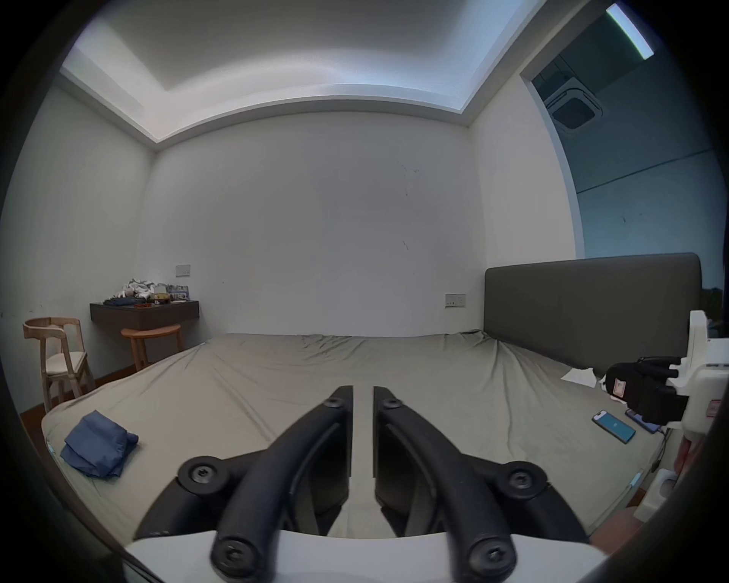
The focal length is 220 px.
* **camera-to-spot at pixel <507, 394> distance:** 597 mm
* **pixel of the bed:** <275, 377>
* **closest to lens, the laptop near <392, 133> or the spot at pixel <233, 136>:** no laptop in view
